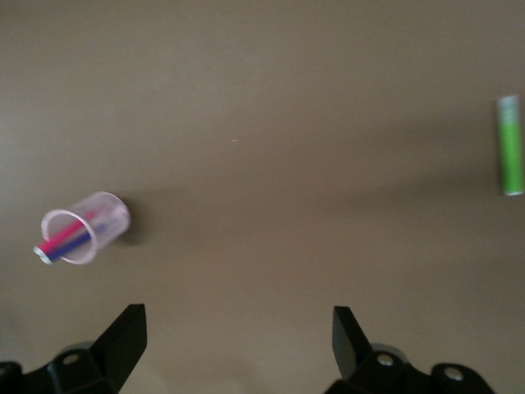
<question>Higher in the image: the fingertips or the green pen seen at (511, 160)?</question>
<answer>The green pen seen at (511, 160)</answer>
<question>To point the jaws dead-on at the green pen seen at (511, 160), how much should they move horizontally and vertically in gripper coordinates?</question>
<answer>Right by 0.341 metres; up by 0.080 metres</answer>
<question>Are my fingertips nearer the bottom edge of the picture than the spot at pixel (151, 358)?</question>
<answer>No</answer>
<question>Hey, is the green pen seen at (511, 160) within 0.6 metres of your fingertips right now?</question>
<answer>Yes</answer>
